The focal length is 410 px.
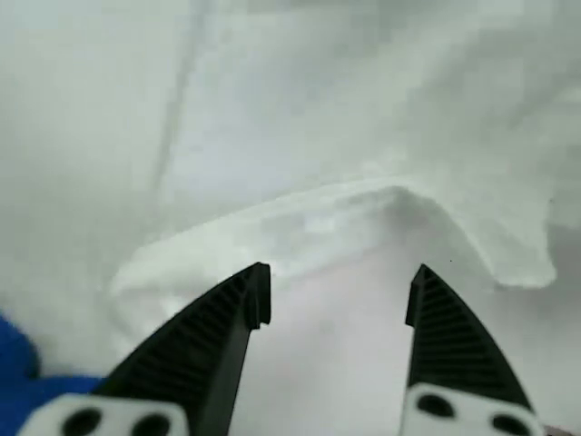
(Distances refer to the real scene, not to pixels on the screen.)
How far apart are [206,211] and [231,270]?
0.112 ft

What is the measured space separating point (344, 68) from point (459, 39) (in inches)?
1.89

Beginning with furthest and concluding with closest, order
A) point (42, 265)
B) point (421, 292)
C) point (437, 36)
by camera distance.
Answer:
point (42, 265) > point (437, 36) > point (421, 292)

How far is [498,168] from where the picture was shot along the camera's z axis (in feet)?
0.617

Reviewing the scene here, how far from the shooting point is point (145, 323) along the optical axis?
0.738 ft

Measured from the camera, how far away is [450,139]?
0.604ft

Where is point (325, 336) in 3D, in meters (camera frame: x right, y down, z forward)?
(0.019, 0.064, 0.225)

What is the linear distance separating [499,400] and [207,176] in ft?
0.492

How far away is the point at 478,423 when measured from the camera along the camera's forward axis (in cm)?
7.1

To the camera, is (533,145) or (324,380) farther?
(324,380)

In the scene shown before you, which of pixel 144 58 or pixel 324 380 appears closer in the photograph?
pixel 144 58

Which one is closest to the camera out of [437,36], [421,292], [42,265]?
[421,292]

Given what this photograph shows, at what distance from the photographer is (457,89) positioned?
177 mm

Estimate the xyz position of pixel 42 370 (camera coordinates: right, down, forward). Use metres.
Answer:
(-0.144, 0.087, 0.238)

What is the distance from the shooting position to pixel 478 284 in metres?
0.210

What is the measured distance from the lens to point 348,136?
0.605ft

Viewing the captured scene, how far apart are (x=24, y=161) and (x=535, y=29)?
0.755 ft

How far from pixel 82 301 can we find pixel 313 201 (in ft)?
0.443

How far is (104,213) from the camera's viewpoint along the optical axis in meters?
0.200

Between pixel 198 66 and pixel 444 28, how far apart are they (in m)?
0.103

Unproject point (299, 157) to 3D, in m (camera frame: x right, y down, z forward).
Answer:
(0.004, -0.029, 0.188)

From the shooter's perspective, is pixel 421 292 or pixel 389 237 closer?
pixel 421 292

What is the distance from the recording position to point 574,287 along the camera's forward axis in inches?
8.23
